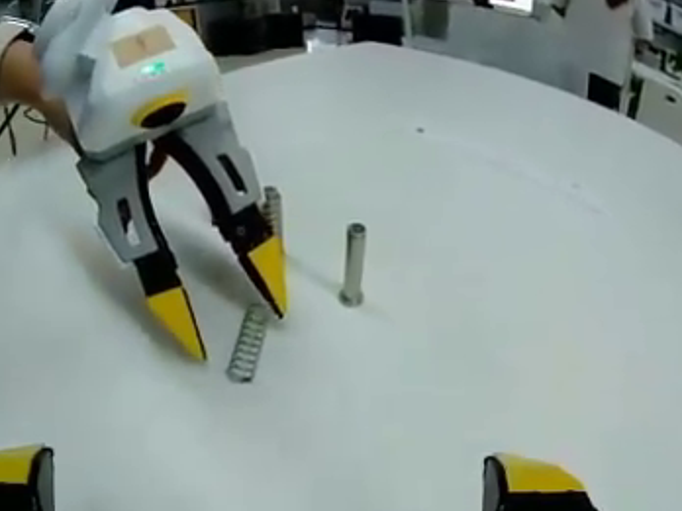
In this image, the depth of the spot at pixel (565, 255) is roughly 340 millimeters.
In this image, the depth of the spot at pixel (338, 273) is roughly 304 millimeters.
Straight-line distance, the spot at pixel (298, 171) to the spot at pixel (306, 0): 5437 millimeters.
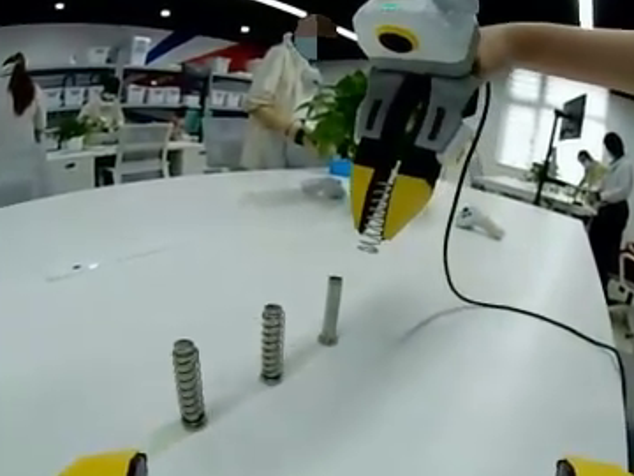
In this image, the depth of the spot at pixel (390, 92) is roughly 258 millimeters.
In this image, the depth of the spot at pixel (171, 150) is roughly 3105 millimeters.
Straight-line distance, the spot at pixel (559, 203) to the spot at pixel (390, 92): 3053 millimeters.
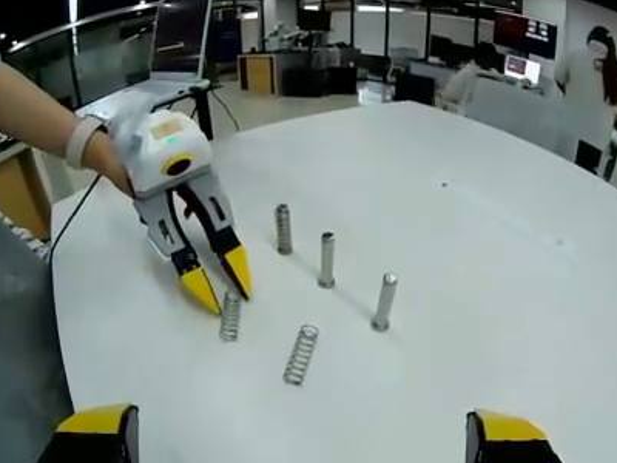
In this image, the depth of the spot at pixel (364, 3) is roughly 4870 millimeters.
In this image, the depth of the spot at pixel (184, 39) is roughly 593 millimeters.
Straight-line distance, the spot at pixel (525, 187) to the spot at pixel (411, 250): 374 millimeters.
